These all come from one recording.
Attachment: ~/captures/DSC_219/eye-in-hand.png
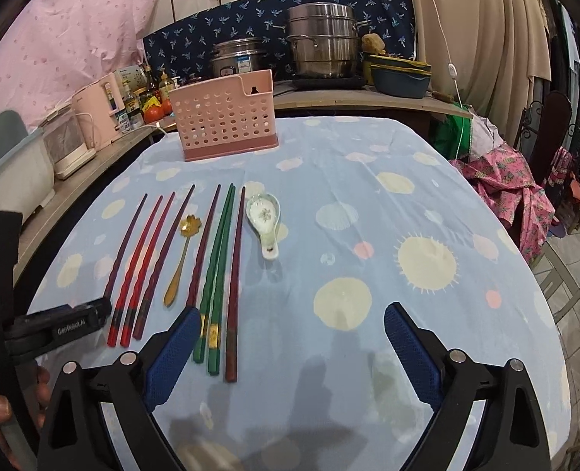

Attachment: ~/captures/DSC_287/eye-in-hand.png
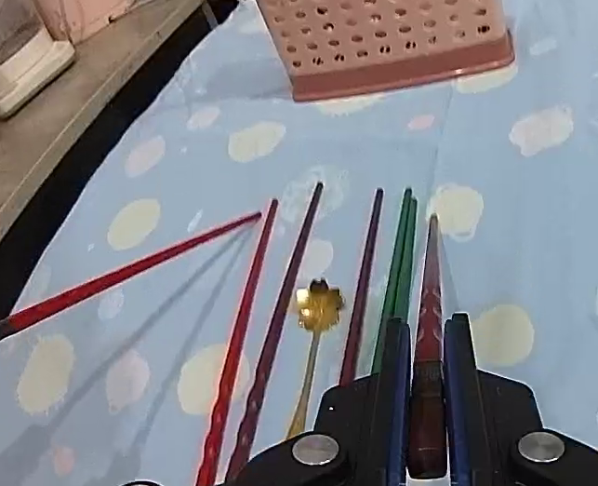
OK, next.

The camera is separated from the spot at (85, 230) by 47.8 centimeters.
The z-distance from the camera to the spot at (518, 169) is 31.8 centimeters.
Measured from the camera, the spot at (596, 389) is 21.6 centimeters away.
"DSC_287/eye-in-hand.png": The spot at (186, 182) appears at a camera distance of 45.4 centimeters.
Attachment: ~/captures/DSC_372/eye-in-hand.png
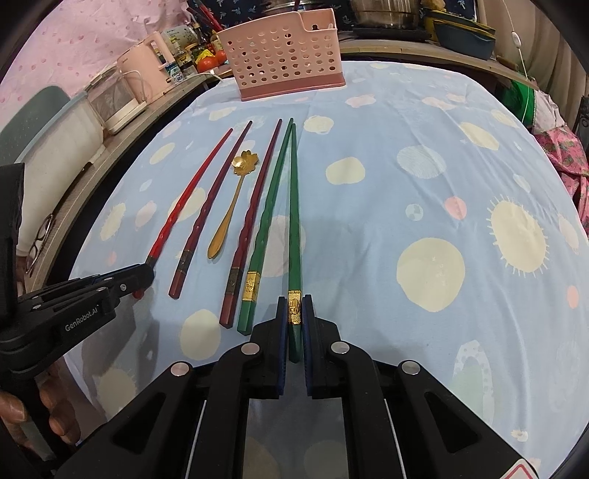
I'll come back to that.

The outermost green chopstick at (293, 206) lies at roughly 16.8 centimeters from the camera.
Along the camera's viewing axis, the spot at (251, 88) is 31.9 centimeters out.
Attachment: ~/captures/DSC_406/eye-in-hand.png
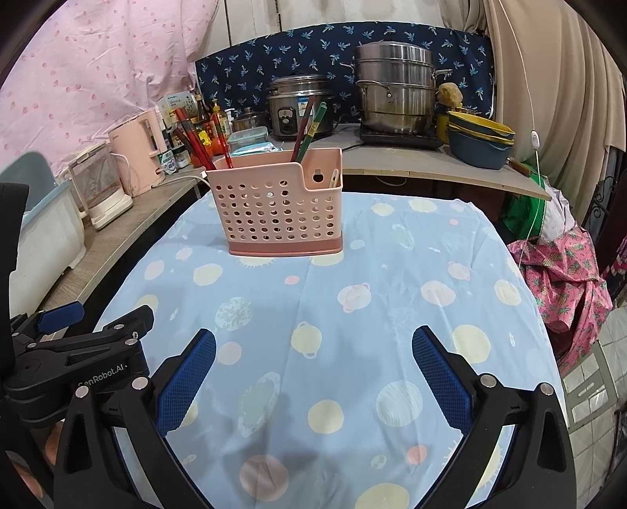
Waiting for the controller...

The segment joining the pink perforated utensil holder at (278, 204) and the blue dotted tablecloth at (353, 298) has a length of 15.6 centimeters.
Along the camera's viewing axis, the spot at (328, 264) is 34.6 centimeters out.
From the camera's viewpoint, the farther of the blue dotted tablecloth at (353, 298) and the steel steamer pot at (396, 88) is the steel steamer pot.
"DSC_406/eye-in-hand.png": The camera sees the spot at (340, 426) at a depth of 18.4 centimeters.
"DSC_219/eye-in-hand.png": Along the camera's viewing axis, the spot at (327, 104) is 62.0 centimeters out.
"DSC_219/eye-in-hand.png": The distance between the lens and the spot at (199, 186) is 33.3 centimeters.
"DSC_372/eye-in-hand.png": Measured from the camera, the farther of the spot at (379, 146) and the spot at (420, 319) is the spot at (379, 146).
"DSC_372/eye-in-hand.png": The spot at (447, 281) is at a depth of 11.4 centimeters.
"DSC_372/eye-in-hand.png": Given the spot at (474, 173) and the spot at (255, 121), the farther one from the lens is the spot at (255, 121).
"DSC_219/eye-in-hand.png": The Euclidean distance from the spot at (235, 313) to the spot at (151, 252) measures 13.8 centimeters.
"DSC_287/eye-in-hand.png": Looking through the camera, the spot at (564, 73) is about 36.2 centimeters away.
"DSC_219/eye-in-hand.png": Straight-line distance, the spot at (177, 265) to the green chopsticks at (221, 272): 5.5 centimeters.
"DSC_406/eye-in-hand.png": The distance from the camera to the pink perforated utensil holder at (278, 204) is 31.5 centimeters.
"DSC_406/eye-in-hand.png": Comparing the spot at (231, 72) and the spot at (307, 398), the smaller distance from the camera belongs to the spot at (307, 398).
